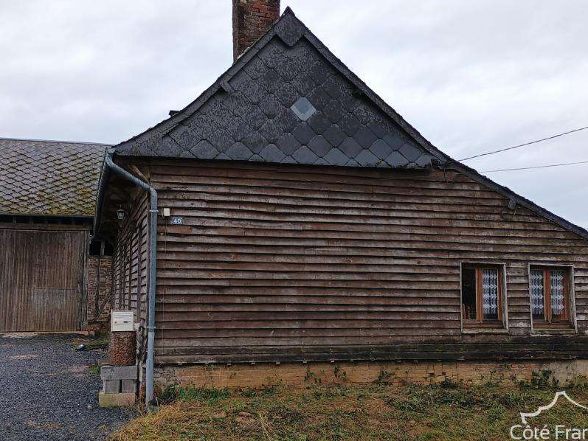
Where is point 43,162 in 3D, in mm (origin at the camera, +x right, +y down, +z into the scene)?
(-9538, -2208, 22718)

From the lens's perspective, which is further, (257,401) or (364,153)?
(364,153)

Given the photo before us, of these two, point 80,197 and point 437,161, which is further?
point 80,197

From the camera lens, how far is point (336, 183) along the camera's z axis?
33.4ft

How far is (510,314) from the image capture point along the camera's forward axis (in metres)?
10.8

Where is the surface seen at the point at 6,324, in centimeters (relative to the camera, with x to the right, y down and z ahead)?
(-960, 346, 1970)

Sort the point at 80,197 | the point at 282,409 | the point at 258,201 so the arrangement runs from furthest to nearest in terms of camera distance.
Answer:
the point at 80,197
the point at 258,201
the point at 282,409

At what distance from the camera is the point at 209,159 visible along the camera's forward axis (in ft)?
31.1

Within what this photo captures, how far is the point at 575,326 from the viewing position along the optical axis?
36.4 ft

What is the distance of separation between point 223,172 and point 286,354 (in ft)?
10.2

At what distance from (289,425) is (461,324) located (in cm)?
422

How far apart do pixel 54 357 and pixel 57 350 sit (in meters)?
1.52

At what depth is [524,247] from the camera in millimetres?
10968

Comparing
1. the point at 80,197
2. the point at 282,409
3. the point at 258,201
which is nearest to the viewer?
the point at 282,409

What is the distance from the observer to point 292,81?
10.4 metres

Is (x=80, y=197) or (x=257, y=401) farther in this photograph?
(x=80, y=197)

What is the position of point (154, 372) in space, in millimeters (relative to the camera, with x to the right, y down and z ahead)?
(-2111, 2294, 8948)

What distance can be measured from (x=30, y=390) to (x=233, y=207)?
465 cm

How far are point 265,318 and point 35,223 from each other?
13.7 m

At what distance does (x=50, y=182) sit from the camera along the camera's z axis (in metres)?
21.6

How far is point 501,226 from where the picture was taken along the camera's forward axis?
10.9 meters

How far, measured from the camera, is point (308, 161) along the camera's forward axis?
9912 millimetres

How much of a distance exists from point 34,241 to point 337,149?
46.0 ft
